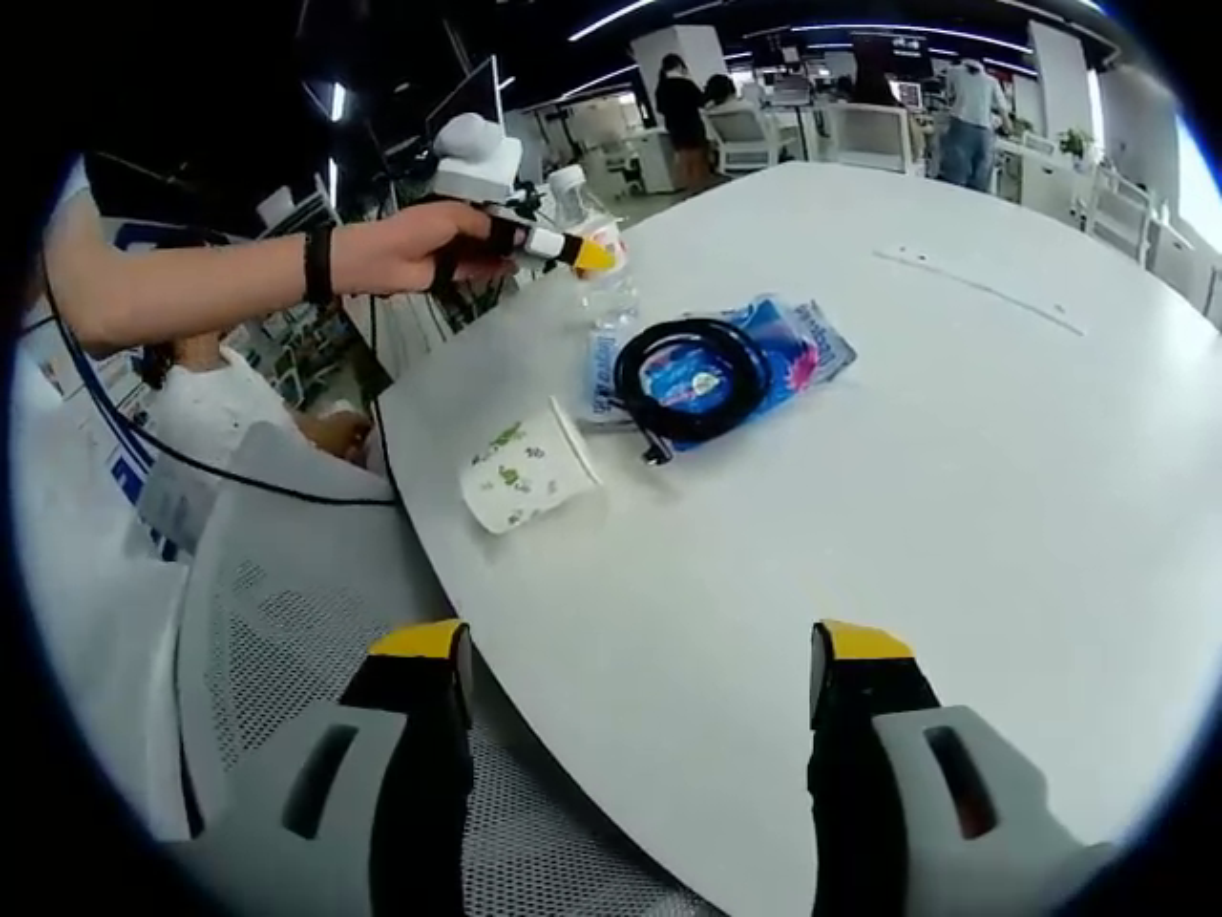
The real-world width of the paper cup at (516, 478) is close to 56 mm.
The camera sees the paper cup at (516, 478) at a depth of 235 mm.
